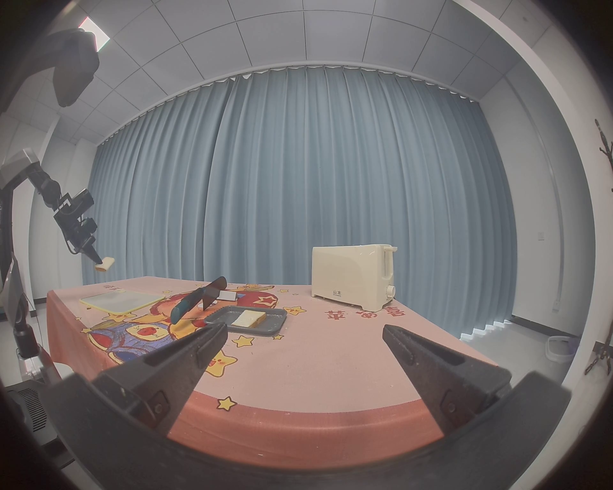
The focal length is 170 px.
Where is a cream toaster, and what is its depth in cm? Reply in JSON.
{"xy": [352, 275], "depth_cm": 40.5}
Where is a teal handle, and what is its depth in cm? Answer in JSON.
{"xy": [197, 299], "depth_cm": 31.2}
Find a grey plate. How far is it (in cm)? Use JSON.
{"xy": [271, 324], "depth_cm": 30.6}
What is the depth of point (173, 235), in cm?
126.3
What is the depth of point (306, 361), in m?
0.20
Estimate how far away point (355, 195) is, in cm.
119.3
